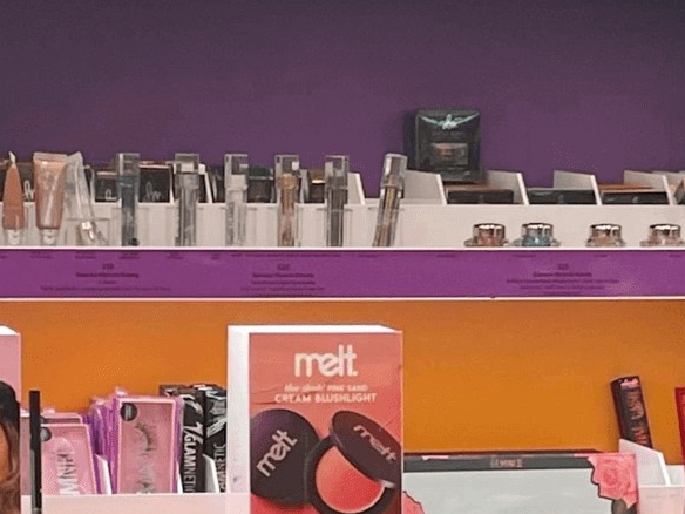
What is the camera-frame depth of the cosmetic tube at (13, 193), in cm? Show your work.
Edge pixels: (11, 152), (11, 245)
Actual size across the line of sight: about 14.3 cm
Size in the image = 245 - 152 = 93 px
Focal length: about 2010 px
Depth = focal length * actual size / size in the image = 2010 * 14.3 / 93 = 309.1 cm
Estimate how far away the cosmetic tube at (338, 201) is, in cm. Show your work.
Edge pixels: (336, 155), (336, 247)
Actual size across the line of sight: about 14.6 cm
Size in the image = 247 - 155 = 92 px
Depth = focal length * actual size / size in the image = 2010 * 14.6 / 92 = 319.0 cm
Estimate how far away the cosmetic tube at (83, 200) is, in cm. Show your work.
Edge pixels: (80, 152), (80, 246)
Actual size across the line of sight: about 14.6 cm
Size in the image = 246 - 152 = 94 px
Depth = focal length * actual size / size in the image = 2010 * 14.6 / 94 = 312.2 cm
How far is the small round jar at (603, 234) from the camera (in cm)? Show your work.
Edge pixels: (586, 242), (625, 242)
Actual size across the line of sight: about 6.3 cm
Size in the image = 625 - 586 = 39 px
Depth = focal length * actual size / size in the image = 2010 * 6.3 / 39 = 324.7 cm
